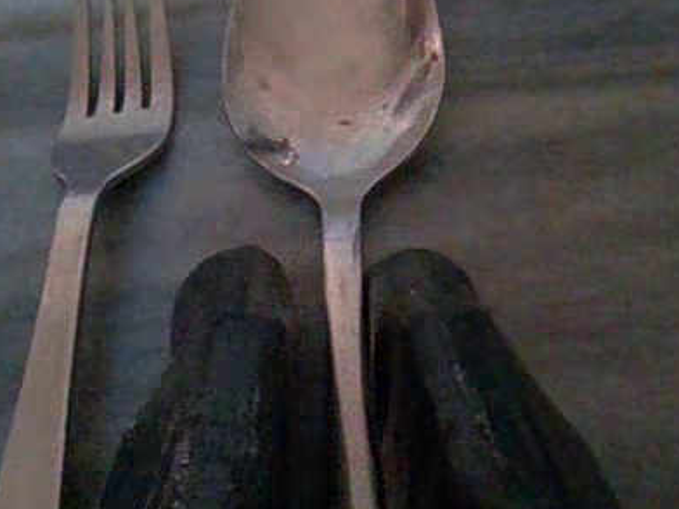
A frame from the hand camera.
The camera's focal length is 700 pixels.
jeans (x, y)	can't see any jeans
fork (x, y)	(108, 113)
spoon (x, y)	(331, 40)
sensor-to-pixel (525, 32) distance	14 cm
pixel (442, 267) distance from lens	10 cm
